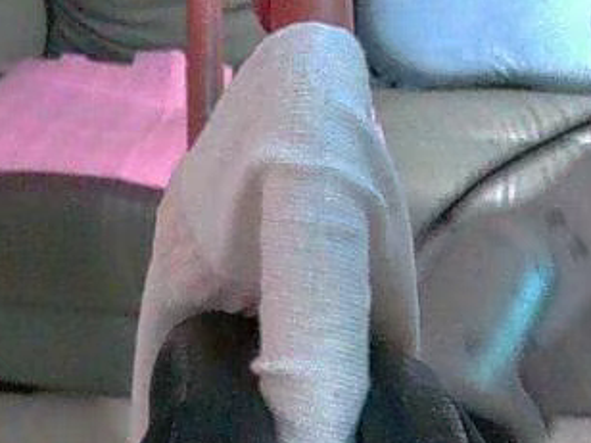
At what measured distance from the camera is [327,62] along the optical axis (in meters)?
0.082

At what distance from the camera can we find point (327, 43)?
8.4 cm

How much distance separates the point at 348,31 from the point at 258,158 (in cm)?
2.2

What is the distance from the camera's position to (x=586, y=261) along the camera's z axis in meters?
0.204

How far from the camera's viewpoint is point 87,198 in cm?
91.3

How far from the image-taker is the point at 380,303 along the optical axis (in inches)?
3.24

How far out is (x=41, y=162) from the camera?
0.899 metres

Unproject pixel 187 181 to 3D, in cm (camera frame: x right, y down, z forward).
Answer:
(-1.3, -0.5, 9.3)

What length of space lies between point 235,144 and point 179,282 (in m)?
0.018

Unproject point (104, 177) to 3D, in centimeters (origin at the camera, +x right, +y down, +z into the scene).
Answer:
(-22.4, -5.0, 89.5)

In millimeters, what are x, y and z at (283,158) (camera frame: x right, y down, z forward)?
(-1, -6, 75)

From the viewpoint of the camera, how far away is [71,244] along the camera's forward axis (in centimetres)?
95.8

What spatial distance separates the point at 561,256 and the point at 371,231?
0.143 m

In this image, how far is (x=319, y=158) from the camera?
0.075 metres

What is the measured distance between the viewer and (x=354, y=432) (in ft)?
0.227
